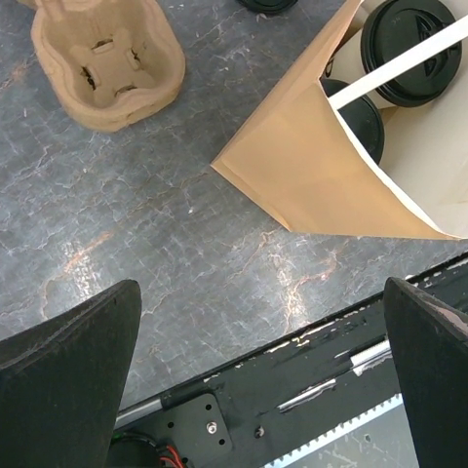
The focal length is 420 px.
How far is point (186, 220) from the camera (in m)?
0.43
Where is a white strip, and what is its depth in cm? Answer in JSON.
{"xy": [431, 44], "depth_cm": 27.8}
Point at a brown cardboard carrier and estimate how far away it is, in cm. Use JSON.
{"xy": [107, 60], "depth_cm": 37.3}
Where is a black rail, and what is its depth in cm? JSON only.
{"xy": [304, 363], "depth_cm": 46.3}
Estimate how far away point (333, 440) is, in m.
0.47
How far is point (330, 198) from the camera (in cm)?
25.8
